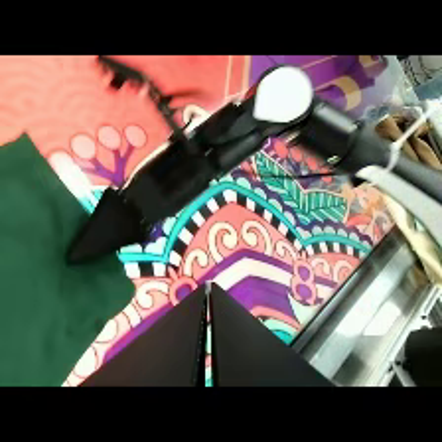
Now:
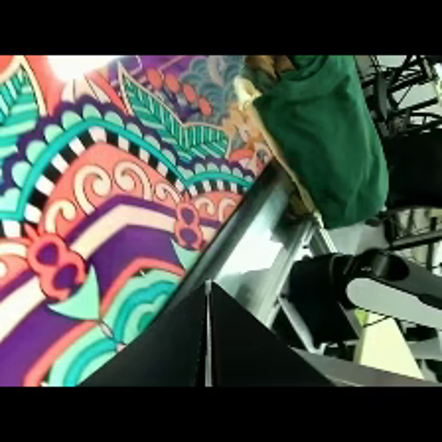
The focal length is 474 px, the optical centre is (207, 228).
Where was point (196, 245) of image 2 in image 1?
[310, 301]
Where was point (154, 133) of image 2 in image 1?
[277, 196]
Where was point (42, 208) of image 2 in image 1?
[182, 254]
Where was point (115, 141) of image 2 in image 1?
[244, 202]
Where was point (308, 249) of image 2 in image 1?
[427, 320]
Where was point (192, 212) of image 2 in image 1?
[308, 270]
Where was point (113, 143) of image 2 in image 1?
[242, 204]
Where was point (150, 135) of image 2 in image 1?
[274, 198]
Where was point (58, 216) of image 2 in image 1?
[194, 262]
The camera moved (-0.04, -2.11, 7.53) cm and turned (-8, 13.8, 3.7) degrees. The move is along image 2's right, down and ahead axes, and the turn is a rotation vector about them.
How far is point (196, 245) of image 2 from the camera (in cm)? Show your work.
Match in image 1: (310, 301)
Lens distortion: small
With the camera's turn undone = (310, 301) rotated by (8, -13.8, -3.7) degrees = (196, 230)
Disparity in y = 230 − 245 = -15 px
Pixels from centre = 230 − 228 = 2 px
Depth = (focal length × move down − pixels from centre × move ahead) / disparity = (474 × (-2.11) − 2 × 7.53) / (-15) = (-1000.14 − 15.06) / (-15) = -1015.2 / (-15) = 67.7 cm
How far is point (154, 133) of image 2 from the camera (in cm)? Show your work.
Match in image 1: (277, 196)
Lens distortion: small
With the camera's turn undone = (277, 196) rotated by (8, -13.8, -3.7) degrees = (158, 128)
Disparity in y = 128 − 133 = -5 px, too small to triangulate
Depth ≈ 68.1 cm
